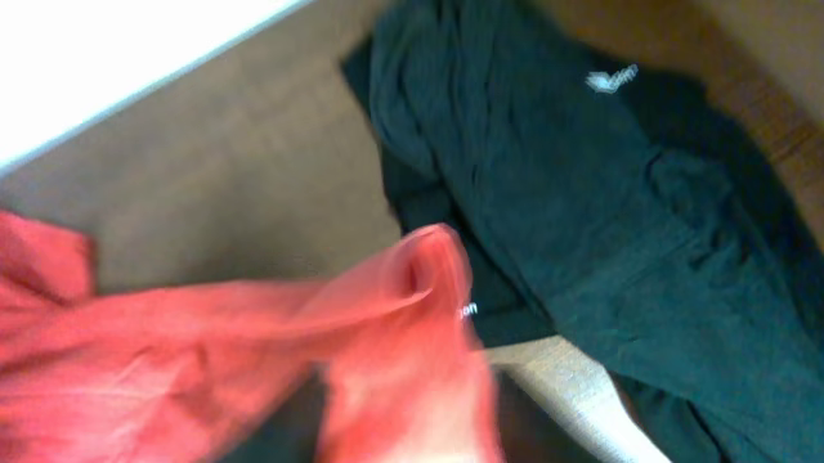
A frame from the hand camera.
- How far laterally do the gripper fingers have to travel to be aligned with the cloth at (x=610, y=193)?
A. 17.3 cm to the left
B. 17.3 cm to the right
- B
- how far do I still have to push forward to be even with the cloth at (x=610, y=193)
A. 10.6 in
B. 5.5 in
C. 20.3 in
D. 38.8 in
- A
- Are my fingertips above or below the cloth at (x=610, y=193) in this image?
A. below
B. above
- A
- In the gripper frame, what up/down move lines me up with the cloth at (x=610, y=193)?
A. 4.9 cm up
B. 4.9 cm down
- B
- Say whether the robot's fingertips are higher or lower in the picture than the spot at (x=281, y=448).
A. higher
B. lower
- A
